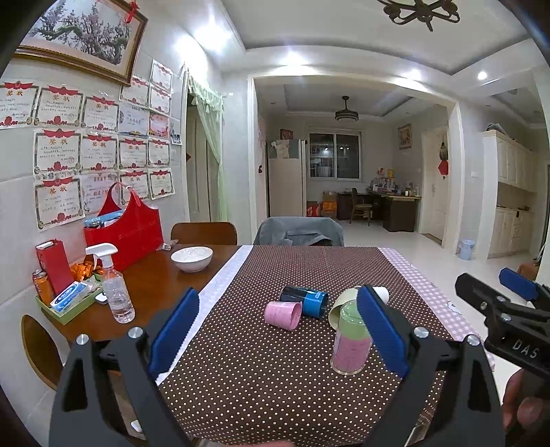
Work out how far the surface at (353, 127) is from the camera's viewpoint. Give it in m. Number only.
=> 4.74
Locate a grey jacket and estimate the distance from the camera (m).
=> (299, 232), 1.24 meters
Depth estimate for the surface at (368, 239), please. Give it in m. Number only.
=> 3.39
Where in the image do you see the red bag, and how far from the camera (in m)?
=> (127, 230), 0.77 meters
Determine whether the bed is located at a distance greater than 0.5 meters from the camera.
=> Not visible.
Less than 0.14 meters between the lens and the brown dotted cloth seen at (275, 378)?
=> No.
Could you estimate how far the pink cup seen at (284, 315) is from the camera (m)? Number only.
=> 0.43
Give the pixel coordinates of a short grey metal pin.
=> Not in frame.
